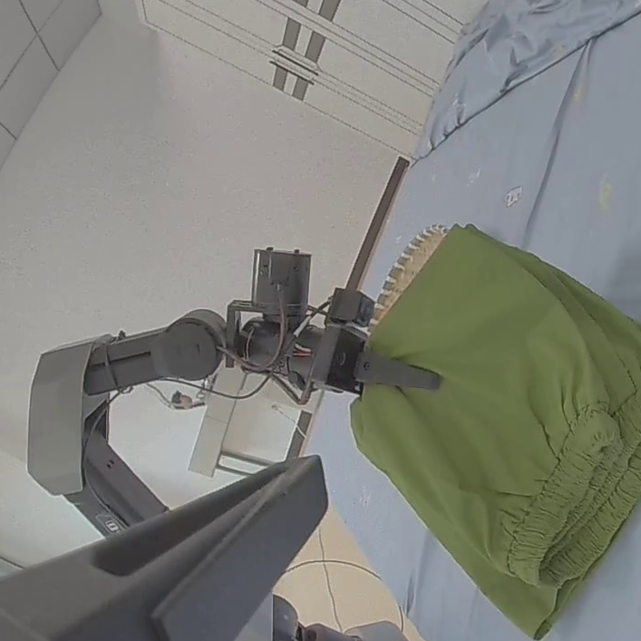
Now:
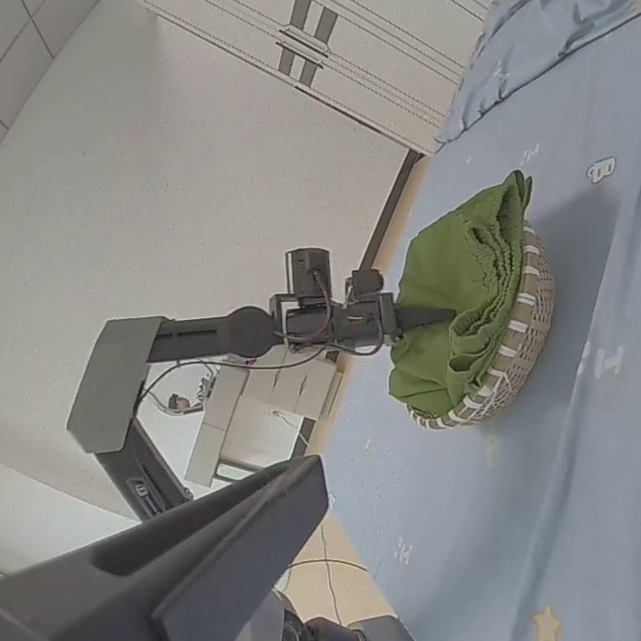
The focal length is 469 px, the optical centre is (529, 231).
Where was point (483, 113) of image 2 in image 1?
[446, 136]
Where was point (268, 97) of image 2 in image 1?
[264, 107]
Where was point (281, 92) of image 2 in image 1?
[276, 103]
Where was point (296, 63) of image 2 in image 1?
[289, 79]
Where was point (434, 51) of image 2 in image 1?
[414, 70]
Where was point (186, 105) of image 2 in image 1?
[186, 115]
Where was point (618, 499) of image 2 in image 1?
hidden
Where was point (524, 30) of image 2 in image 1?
[475, 67]
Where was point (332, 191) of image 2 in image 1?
[326, 196]
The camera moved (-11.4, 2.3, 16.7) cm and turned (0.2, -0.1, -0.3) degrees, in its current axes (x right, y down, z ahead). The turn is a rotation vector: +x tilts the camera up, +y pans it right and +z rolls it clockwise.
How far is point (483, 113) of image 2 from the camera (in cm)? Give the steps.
Same point in image 1: (446, 136)
Lens distortion: small
Corrected for the turn = (446, 136) rotated by (-0.2, 0.1, 0.3) degrees = (447, 137)
Shift in x = 447 - 483 = -36 px
Pixels from centre = 447 - 529 = -82 px
Depth = (focal length × move right - pixels from centre × move ahead) / shift = (469 × (-11.4) - (-82) × 16.7) / (-36) = (-5346.6 - (-1369.4)) / (-36) = -3977.2 / (-36) = 110.5 cm
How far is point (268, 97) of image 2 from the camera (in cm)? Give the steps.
Same point in image 1: (264, 107)
Lens distortion: too large to triangulate
Estimated depth ≈ 316.1 cm
